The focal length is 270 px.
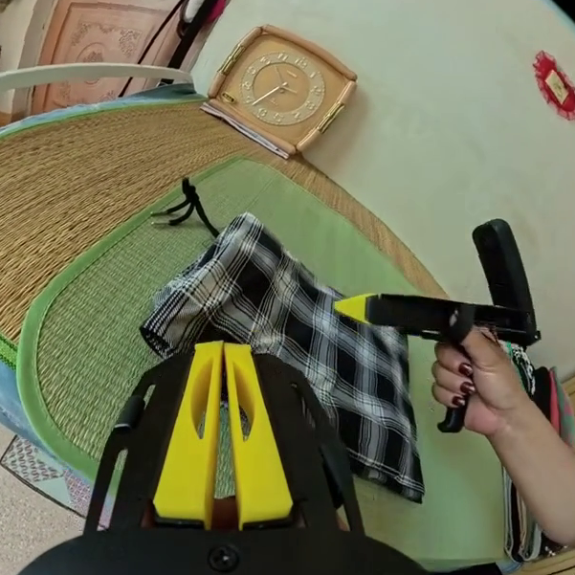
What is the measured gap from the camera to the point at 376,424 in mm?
329

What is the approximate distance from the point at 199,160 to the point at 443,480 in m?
0.842

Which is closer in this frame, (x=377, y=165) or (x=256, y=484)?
(x=256, y=484)

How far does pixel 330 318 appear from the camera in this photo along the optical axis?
406 millimetres

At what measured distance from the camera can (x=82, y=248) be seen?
0.245m

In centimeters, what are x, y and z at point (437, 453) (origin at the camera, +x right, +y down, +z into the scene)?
(32.4, 30.1, 44.1)

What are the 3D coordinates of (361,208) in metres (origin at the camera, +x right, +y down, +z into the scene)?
(0.309, -0.333, 1.121)

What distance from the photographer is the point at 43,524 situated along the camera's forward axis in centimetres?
31.3

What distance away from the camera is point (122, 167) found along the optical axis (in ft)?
1.296

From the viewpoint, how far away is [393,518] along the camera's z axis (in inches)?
11.14

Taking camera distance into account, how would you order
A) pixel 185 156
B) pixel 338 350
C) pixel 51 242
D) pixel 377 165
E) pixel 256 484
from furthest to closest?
1. pixel 377 165
2. pixel 185 156
3. pixel 338 350
4. pixel 51 242
5. pixel 256 484

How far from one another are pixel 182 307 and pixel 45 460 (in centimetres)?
75.6

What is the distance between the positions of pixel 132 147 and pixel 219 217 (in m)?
0.248

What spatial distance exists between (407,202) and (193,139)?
86.3cm

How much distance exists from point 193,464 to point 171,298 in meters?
0.180

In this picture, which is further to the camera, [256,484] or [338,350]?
[338,350]

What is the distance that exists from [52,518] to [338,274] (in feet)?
3.244

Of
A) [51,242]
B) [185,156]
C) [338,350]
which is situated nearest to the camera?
[51,242]

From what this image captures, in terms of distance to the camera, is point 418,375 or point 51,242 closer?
point 51,242

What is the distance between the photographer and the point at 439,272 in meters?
1.229

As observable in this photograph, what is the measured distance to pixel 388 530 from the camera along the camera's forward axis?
10.46 inches

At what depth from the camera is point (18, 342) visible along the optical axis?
0.140 meters

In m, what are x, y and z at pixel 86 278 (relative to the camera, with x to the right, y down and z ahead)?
(-0.195, -0.019, 0.222)
